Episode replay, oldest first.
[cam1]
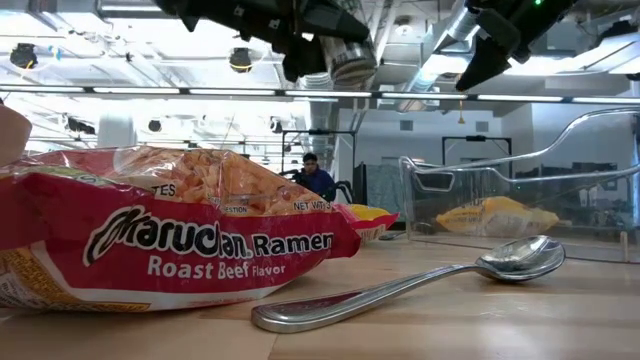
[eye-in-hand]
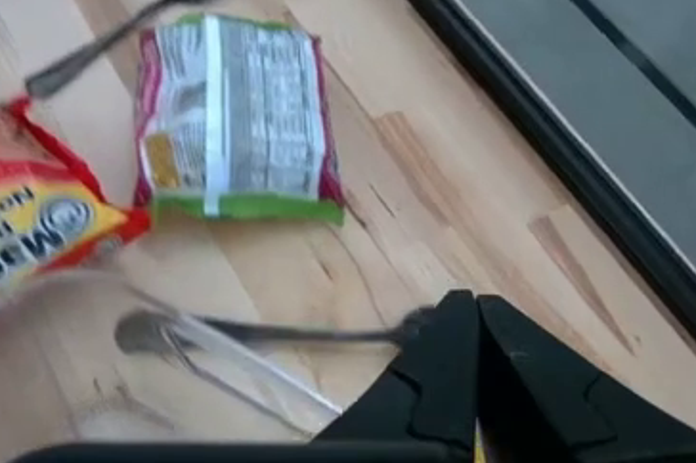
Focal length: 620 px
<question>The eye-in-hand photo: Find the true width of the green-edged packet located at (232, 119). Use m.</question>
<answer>0.103</answer>
